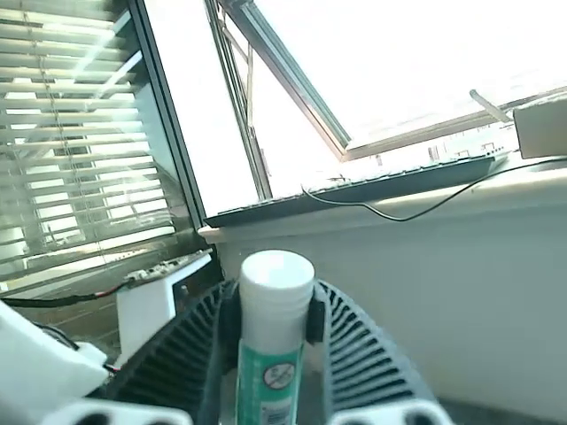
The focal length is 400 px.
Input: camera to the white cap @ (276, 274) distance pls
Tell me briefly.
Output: The white cap @ (276, 274) sits about 115 mm away.
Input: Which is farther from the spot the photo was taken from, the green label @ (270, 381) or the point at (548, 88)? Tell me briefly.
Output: I think the point at (548, 88).
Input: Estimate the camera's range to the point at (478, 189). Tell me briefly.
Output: Roughly 377 mm.
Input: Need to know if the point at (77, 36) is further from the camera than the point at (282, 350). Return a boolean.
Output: True
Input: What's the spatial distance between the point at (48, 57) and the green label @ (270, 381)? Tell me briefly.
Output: roughly 705 mm
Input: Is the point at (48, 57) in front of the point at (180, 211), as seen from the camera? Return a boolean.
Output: True
